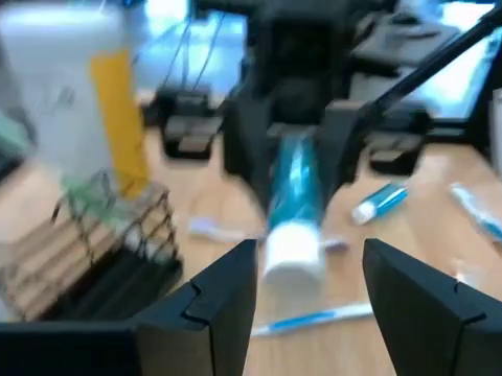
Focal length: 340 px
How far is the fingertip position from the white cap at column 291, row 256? I estimate 0.6 cm.
